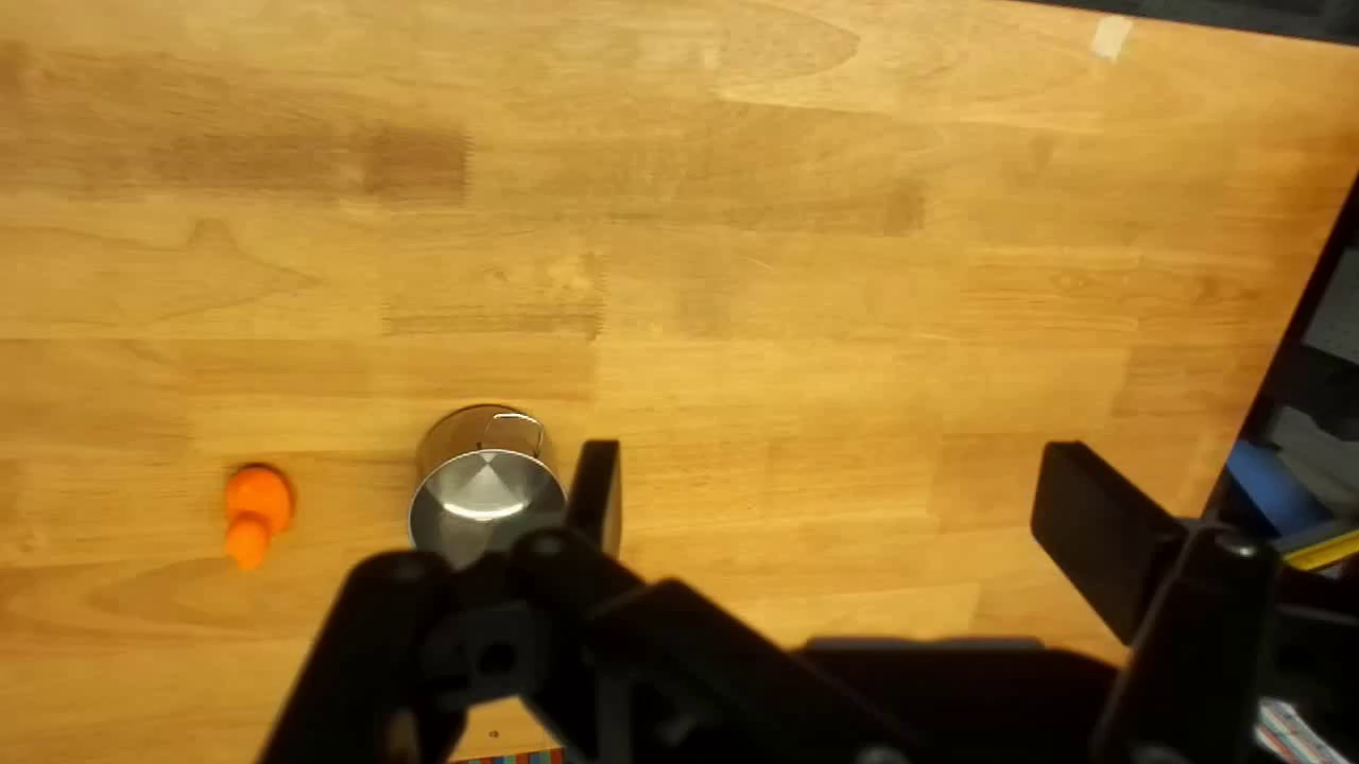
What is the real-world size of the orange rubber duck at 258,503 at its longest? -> About 6.4 centimetres.
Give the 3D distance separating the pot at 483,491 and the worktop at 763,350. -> About 21.1 centimetres.
